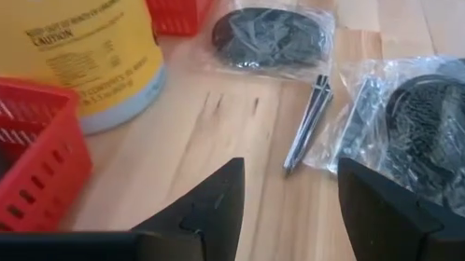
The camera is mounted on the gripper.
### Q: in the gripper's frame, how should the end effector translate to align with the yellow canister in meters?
0.113 m to the left; 0.049 m up.

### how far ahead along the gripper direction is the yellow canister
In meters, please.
0.058 m.

